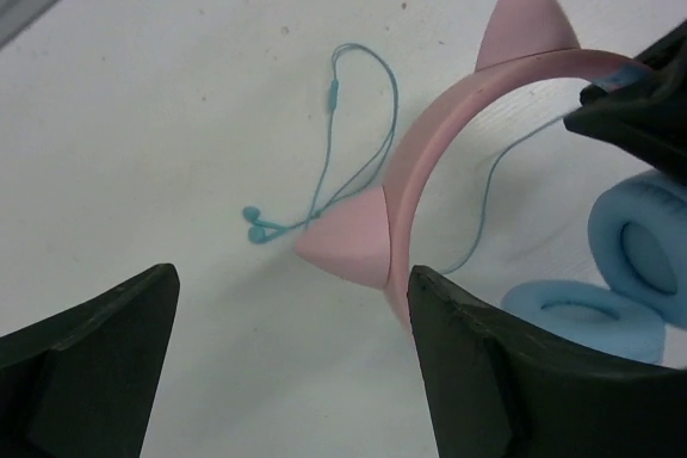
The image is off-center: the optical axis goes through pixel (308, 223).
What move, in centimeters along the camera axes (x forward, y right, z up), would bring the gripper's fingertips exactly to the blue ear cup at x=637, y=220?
(8.8, 17.5, 1.8)
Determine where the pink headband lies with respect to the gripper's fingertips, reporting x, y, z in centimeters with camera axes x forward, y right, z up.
(6.2, 2.9, 0.8)
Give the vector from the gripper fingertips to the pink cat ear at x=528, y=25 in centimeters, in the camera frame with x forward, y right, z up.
(4.7, 10.0, 10.1)
